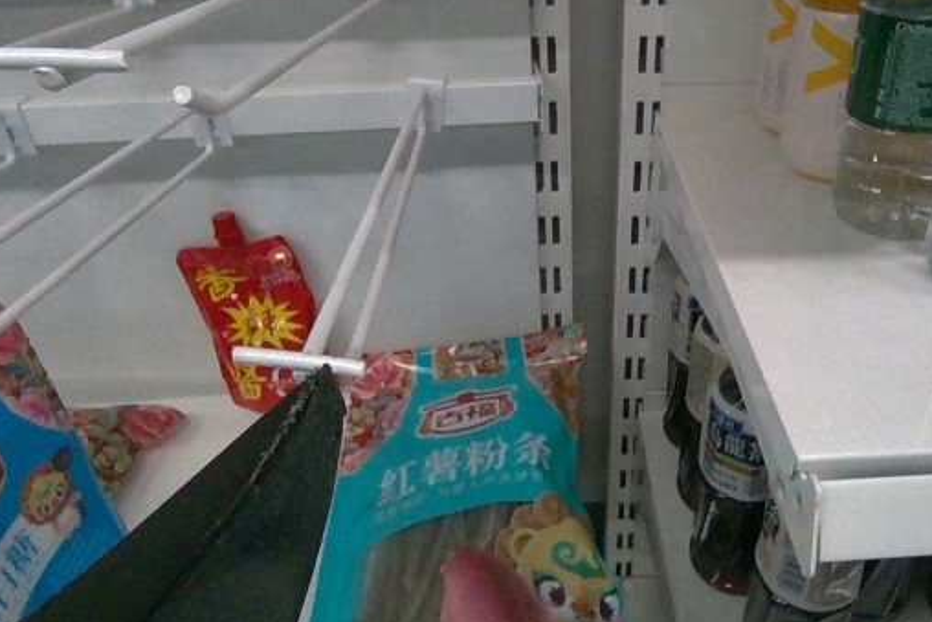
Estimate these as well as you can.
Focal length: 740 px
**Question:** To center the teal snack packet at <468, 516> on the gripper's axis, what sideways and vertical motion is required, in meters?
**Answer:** Left 0.077 meters; down 0.323 meters

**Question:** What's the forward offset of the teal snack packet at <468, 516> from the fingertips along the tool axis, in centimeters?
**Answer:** 24.3 centimeters

